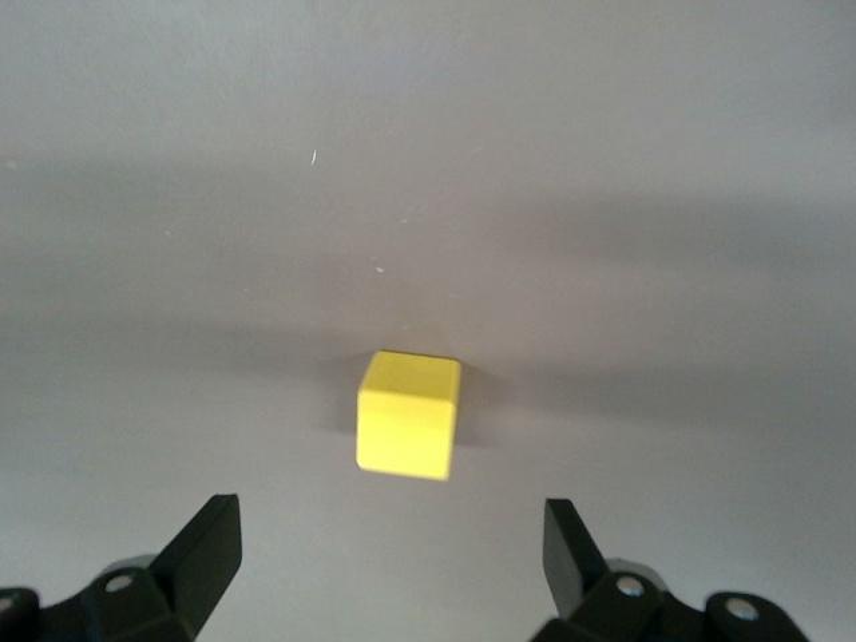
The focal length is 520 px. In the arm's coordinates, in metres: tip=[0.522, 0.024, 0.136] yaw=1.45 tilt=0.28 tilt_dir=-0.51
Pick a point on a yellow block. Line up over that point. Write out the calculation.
Yellow block: at (408, 391)
Where the gripper would land: (437, 335)
Gap right in the image ≈ -0.011 m
Gap up in the image ≈ -0.012 m
Image right, in the arm's axes = (cos(yaw), sin(yaw)) = (cos(1.45), sin(1.45)) = (0.121, 0.993)
Image up, in the arm's axes = (-sin(yaw), cos(yaw)) = (-0.993, 0.121)
Move = gap right × image right + gap up × image up = -0.011 × (0.121, 0.993) + (-0.012) × (-0.993, 0.121) = (0.011, -0.012) m
Target = tip + move = (0.522, 0.024) + (0.011, -0.012) = (0.533, 0.012) m
Distance to move = √(0.011² + (-0.012)²) = 0.016 m
Lined up before moving (within 0.02 m)? 0.016 < 0.02, so yes
